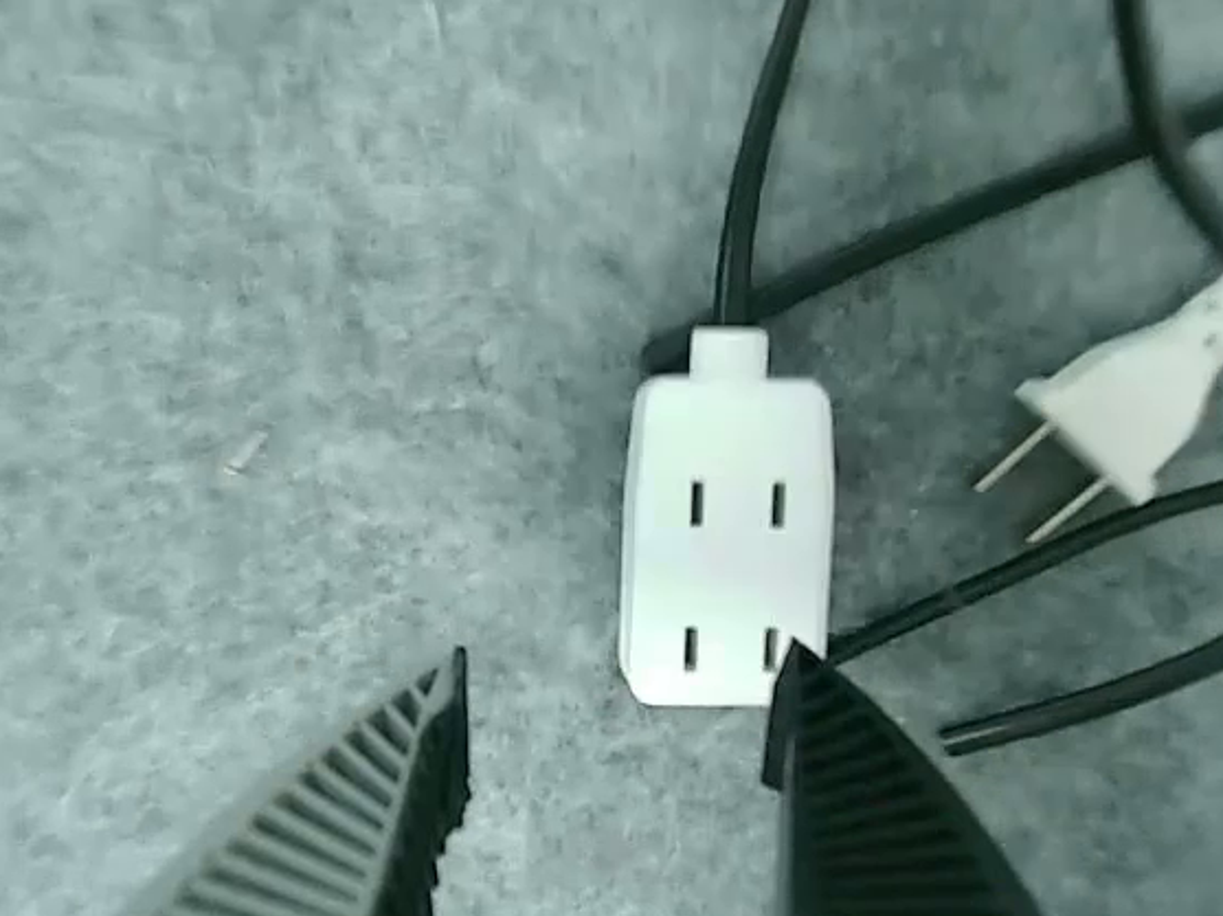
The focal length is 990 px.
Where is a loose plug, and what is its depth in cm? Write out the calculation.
Position in the image: (1127, 407)
Opposite edges: (1095, 345), (1162, 466)
Size in the image = √((1162 − 1095)² + (466 − 345)²) = 138 px
Physical size ≈ 2.1 cm
Distance from the camera = focal length × physical size / size in the image = 990 × 2.1 / 138 = 15.1 cm
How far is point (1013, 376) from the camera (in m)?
0.16
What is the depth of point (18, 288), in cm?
16.3
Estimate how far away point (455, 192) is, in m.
0.16
